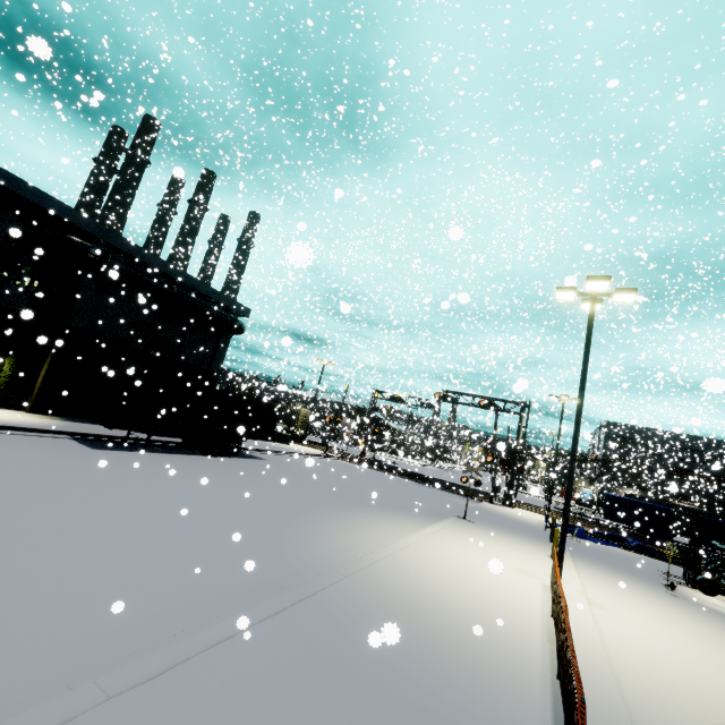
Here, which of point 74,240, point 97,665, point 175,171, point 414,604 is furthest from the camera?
point 74,240

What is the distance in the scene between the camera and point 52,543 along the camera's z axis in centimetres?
686

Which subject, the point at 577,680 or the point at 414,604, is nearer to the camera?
the point at 577,680

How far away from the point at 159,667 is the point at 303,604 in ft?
8.72

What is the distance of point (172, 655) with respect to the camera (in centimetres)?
432

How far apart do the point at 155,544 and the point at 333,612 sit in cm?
432

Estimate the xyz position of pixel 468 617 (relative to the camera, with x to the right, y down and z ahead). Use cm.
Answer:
(215, 519, 737)

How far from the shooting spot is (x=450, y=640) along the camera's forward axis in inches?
248

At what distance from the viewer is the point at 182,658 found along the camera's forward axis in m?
4.32

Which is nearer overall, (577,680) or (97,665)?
(577,680)

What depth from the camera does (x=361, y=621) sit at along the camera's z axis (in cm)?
623

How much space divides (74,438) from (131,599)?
1426 cm

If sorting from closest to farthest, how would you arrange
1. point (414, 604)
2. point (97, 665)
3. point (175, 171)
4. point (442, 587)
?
point (97, 665) < point (175, 171) < point (414, 604) < point (442, 587)

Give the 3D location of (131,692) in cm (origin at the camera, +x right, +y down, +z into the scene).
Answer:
(-236, 338, 371)

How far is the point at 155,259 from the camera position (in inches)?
894

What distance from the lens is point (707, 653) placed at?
9.06 m

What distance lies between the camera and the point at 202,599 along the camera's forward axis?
6195 millimetres

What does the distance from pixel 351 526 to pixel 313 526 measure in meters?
1.81

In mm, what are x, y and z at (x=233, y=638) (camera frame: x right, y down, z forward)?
(-1760, 3775, 4961)

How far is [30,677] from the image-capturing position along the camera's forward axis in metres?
3.91

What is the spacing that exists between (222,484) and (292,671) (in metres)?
11.3

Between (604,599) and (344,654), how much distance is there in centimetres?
1052

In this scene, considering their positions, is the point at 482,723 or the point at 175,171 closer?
the point at 482,723
